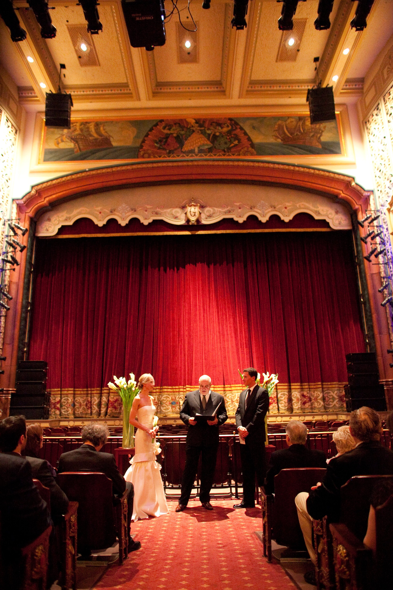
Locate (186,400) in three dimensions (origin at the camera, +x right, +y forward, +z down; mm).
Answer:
(-118, 5293, 1303)

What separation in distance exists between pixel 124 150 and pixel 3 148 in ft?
8.63

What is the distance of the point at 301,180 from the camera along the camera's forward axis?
392 inches

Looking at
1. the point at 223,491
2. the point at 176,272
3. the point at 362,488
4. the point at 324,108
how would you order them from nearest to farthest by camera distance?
the point at 362,488 → the point at 223,491 → the point at 324,108 → the point at 176,272

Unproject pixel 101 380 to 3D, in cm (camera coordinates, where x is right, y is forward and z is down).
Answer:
(-226, 1022, 204)

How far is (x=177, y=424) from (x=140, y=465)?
513 cm

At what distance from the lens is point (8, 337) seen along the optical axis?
9.23 m

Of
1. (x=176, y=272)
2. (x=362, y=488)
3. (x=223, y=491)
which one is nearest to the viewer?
(x=362, y=488)

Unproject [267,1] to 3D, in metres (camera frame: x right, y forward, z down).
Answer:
(1.36, 8.15, -5.58)

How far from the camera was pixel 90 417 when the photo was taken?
385 inches

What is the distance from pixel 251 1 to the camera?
26.7 feet

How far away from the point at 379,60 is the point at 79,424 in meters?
10.2

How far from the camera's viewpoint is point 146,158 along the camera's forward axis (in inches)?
393

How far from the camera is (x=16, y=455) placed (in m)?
2.32

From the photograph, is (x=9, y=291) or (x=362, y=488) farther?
(x=9, y=291)

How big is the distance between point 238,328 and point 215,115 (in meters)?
5.16

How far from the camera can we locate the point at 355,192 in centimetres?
973

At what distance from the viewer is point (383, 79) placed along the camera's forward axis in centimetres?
884

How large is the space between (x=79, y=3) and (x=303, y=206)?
6132 millimetres

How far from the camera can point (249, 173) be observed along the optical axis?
10.0m

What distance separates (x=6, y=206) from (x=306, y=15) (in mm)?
7382

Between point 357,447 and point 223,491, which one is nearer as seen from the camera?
point 357,447
